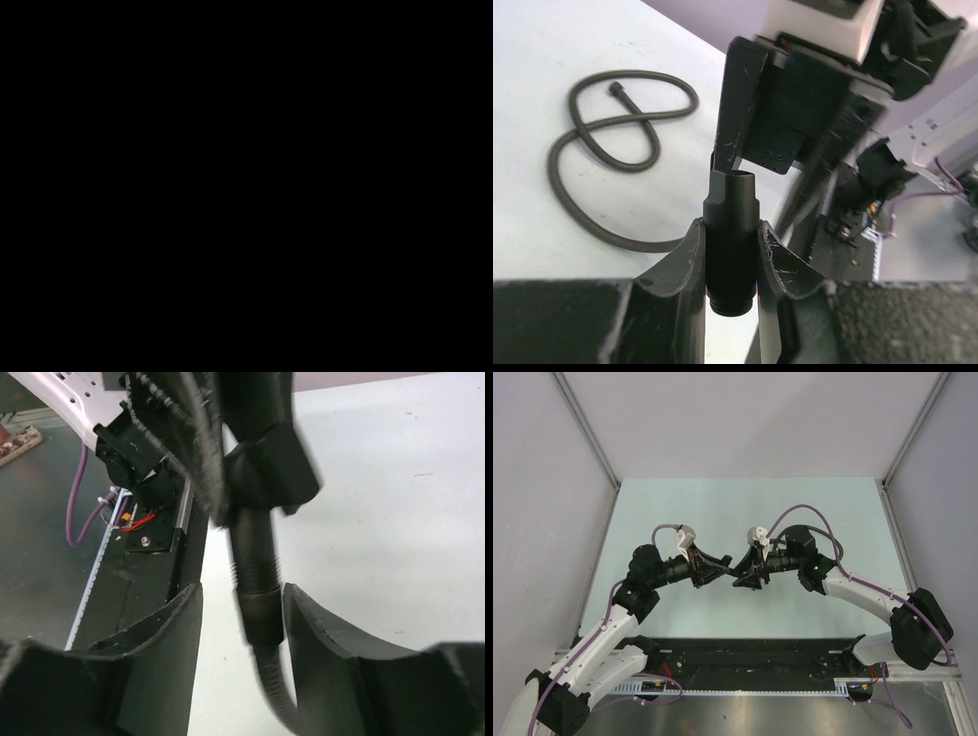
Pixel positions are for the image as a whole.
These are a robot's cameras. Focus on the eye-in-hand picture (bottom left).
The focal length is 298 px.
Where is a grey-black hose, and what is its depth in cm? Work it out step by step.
Pixel: (274, 695)
Edges: (243, 624), (282, 619)
Size in the image = √((282 - 243)² + (624 - 619)²) = 39 px
True size ≈ 1.7 cm
Distance = focal length · true size / size in the image = 298 · 1.7 / 39 = 13.0 cm
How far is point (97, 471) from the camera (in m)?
0.578
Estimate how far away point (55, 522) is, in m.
0.522
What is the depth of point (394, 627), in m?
0.324
